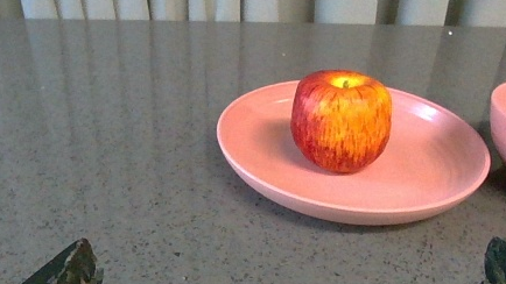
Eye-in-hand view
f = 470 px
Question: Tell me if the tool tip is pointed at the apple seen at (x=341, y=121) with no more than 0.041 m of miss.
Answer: No.

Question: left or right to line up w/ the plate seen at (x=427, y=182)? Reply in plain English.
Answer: From the hand's current position, the plate seen at (x=427, y=182) is to the right.

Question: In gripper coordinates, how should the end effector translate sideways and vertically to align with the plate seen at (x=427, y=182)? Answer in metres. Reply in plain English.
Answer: The sideways and vertical offset from the gripper's axis to the plate seen at (x=427, y=182) is 0.124 m to the right and 0.116 m down.

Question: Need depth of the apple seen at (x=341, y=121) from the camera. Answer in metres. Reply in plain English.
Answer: The camera sees the apple seen at (x=341, y=121) at a depth of 0.300 m.

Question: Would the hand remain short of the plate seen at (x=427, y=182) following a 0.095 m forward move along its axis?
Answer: Yes.

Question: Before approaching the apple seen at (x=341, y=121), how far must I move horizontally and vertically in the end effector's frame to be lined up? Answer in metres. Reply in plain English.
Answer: The in-plane displacement from the gripper axis to the apple seen at (x=341, y=121) amounts to 0.057 m to the right and 0.066 m down.

